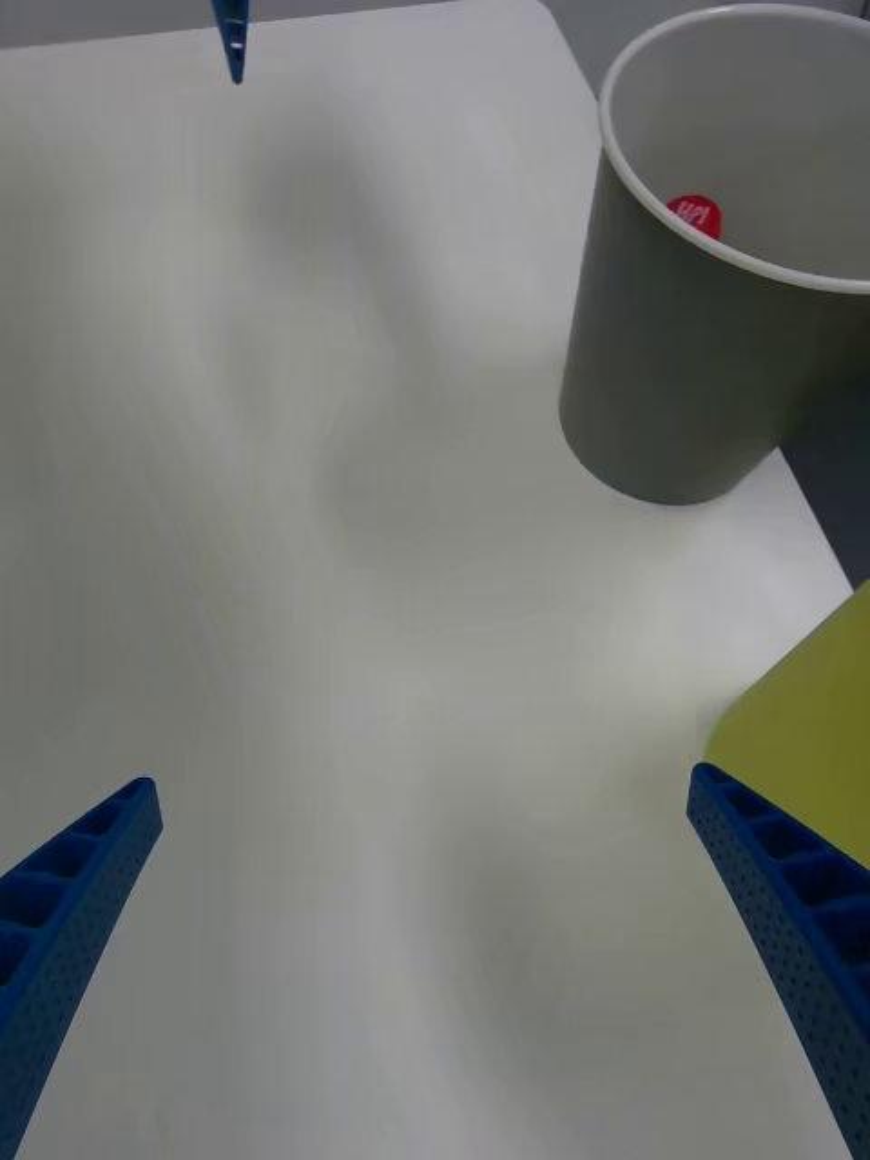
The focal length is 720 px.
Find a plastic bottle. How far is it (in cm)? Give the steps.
Location: (693, 214)
Opposite edges: (679, 198), (721, 226)
Apparent size = √((721 - 679)² + (226 - 198)²) = 50 px
True size ≈ 2.4 cm
Distance from the camera = focal length × true size / apparent size = 720 × 2.4 / 50 = 34.6 cm
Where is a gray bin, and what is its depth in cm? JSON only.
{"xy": [662, 390], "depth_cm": 40.5}
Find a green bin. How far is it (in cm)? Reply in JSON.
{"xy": [818, 698], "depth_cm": 28.9}
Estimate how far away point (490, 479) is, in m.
0.526
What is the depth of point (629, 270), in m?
0.358
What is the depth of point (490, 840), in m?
0.423
